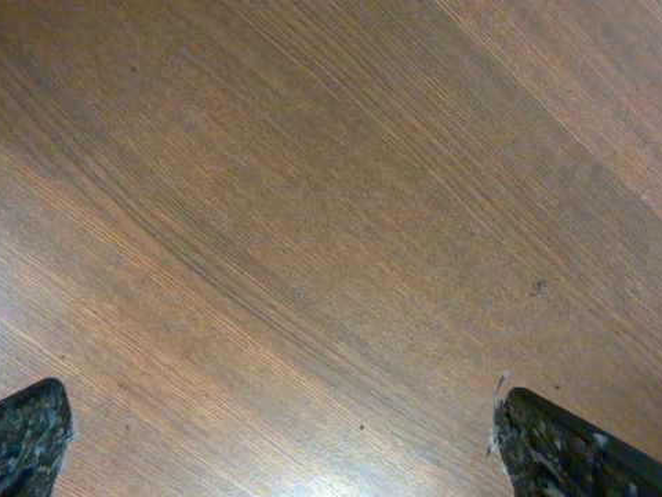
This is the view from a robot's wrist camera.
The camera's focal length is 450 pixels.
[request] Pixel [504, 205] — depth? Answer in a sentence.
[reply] Pixel [504, 205] is at a depth of 36.7 centimeters.
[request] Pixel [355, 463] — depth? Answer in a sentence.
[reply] Pixel [355, 463] is at a depth of 35.0 centimeters.
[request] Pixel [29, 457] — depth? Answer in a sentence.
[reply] Pixel [29, 457] is at a depth of 7.6 centimeters.
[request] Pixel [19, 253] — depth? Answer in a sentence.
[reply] Pixel [19, 253] is at a depth of 29.1 centimeters.
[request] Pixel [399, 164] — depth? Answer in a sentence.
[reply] Pixel [399, 164] is at a depth of 34.7 centimeters.
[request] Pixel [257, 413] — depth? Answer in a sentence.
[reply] Pixel [257, 413] is at a depth of 33.2 centimeters.
